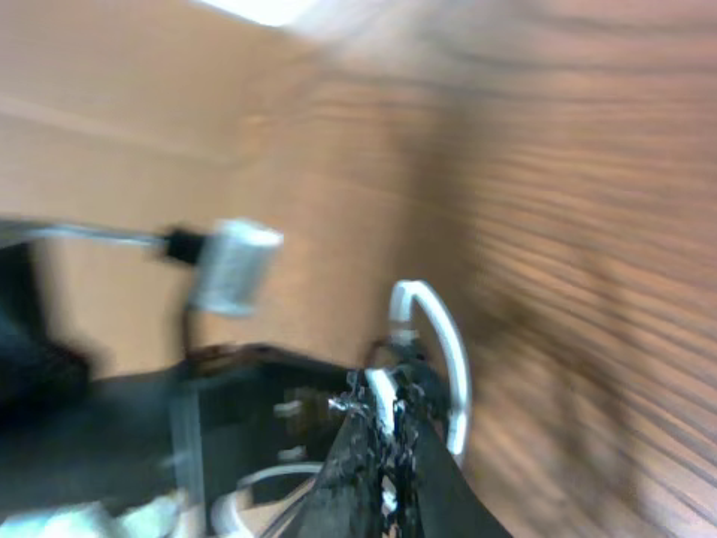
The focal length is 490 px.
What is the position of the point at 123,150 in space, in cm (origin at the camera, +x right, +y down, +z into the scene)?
(-34.4, -17.4, 72.0)

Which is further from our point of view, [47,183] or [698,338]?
[47,183]

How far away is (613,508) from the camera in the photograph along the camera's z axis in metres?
0.148

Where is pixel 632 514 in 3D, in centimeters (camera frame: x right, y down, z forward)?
(8.3, 7.4, 14.2)

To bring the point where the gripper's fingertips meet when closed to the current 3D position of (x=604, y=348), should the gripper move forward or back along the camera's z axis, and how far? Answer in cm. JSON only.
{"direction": "forward", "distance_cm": 6.5}

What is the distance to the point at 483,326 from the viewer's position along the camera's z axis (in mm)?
217

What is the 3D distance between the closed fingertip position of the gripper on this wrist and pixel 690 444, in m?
0.098

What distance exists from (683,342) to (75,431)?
221 millimetres

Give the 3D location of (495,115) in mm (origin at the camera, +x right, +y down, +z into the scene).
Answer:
(67, -75, 235)

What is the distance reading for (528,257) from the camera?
0.199 metres

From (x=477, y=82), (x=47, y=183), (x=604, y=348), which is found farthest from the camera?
(x=47, y=183)

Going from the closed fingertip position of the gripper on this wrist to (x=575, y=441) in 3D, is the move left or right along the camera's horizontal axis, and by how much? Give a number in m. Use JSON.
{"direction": "right", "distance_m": 0.072}

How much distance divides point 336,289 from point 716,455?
0.278 meters

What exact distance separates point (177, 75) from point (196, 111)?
0.183ft

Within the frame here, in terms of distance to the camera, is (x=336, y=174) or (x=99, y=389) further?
(x=336, y=174)

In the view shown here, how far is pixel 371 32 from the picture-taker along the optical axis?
406mm

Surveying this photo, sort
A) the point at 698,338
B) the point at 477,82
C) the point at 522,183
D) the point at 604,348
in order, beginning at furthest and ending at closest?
the point at 477,82 → the point at 522,183 → the point at 604,348 → the point at 698,338

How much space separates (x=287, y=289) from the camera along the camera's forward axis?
49.5 cm

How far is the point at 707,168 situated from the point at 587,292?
0.054m

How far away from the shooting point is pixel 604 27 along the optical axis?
0.597ft

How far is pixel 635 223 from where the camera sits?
158mm

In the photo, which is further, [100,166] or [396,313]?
[100,166]

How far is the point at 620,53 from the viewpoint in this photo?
17.4cm

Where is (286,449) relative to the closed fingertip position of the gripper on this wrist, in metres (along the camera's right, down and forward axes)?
(-0.034, 0.044, 0.116)

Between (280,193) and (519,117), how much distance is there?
404 mm

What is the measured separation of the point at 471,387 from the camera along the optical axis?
21.7cm

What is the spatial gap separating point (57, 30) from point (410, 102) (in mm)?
599
